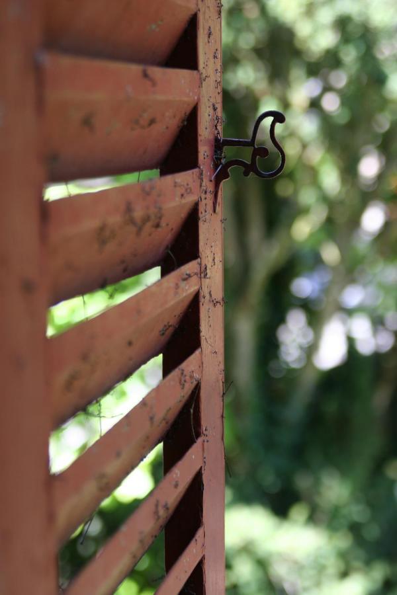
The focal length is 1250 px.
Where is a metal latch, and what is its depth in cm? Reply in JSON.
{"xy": [255, 155], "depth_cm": 116.1}
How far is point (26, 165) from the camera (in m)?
0.793
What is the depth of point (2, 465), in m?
0.789
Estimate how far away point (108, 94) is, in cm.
90.0
